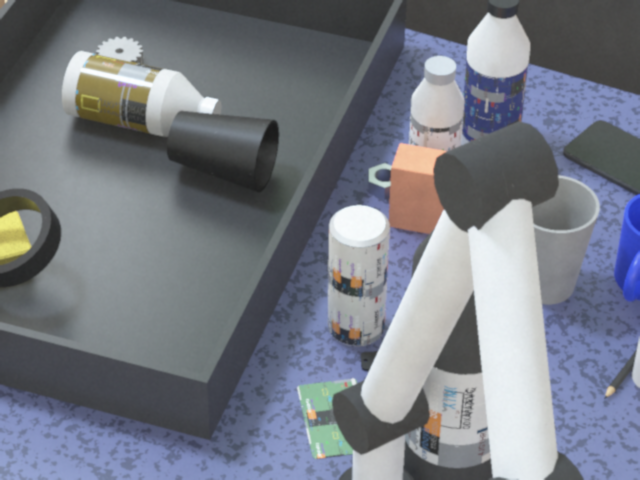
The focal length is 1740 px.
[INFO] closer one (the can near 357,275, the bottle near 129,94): the can
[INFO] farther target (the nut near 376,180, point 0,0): point 0,0
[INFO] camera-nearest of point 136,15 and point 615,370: point 615,370
